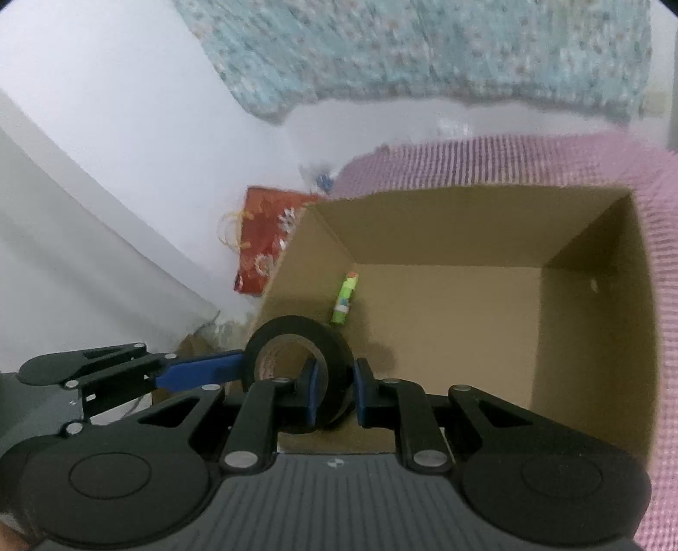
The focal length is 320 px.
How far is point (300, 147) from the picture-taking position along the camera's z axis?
112.2cm

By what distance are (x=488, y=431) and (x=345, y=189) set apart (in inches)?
18.14

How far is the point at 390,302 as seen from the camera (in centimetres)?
34.2

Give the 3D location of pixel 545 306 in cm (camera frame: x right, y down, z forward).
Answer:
(18.9, 2.6, 25.6)

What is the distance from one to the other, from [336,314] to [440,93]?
2.365 ft

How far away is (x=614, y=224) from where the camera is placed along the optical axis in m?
0.186

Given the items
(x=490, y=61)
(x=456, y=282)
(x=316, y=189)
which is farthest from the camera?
(x=316, y=189)

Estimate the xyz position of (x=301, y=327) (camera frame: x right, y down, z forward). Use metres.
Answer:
(-0.019, 0.027, 0.166)

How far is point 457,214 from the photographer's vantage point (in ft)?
0.842

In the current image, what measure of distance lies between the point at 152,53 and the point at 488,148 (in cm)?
86.7

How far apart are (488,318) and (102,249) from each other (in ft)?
3.459

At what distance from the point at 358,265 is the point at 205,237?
0.609 m

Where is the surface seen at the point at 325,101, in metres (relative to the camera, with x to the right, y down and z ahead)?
(-0.042, -0.540, 0.913)

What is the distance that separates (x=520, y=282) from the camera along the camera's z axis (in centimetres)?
27.8

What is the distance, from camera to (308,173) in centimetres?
117.8

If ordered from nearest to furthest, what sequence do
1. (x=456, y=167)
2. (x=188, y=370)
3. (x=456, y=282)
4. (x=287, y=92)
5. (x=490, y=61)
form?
1. (x=188, y=370)
2. (x=456, y=282)
3. (x=456, y=167)
4. (x=490, y=61)
5. (x=287, y=92)

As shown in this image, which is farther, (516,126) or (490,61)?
(516,126)

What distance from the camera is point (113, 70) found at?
1.793 ft

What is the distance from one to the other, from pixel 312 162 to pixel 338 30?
55.1cm

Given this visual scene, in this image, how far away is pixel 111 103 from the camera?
22.35 inches

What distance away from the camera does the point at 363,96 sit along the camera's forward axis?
856 millimetres

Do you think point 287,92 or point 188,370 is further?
point 287,92

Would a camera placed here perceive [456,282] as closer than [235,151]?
Yes
